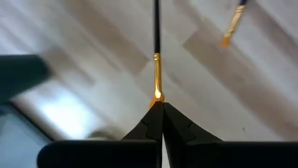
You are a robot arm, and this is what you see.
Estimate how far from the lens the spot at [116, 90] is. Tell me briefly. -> 9.4 in, roughly.
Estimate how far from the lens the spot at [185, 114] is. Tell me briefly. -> 8.8 in, roughly.
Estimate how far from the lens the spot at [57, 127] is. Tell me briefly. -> 11.8 in, roughly.
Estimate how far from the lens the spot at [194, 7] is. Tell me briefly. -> 7.0 in, roughly.
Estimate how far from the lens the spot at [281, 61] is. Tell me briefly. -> 6.8 in, roughly.
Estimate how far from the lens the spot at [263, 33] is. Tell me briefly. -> 6.7 in, roughly.
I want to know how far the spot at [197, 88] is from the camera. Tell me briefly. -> 8.2 in or so.
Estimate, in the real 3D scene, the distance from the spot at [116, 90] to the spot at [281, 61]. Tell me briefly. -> Roughly 8.7 in in a straight line.
